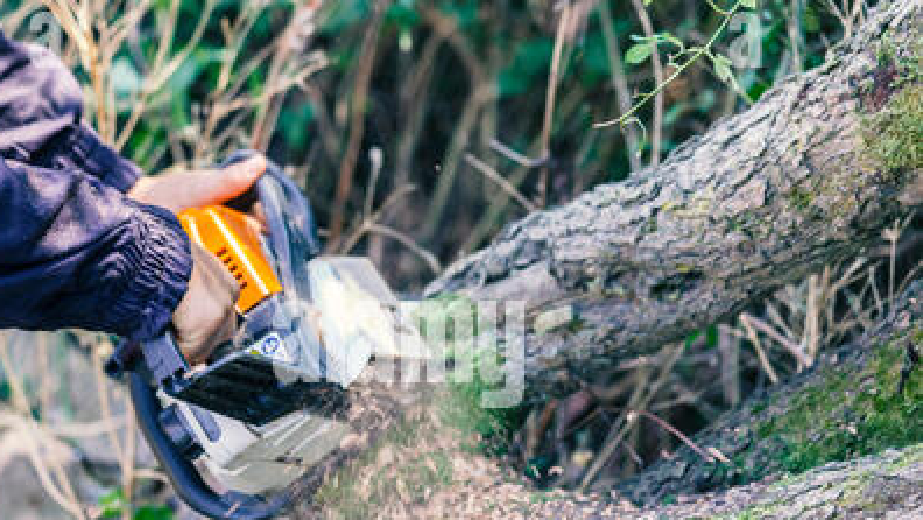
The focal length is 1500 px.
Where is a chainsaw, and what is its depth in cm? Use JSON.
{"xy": [266, 357], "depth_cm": 113.0}
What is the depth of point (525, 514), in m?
1.15
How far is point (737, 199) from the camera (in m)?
1.12
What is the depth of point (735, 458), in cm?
120.6
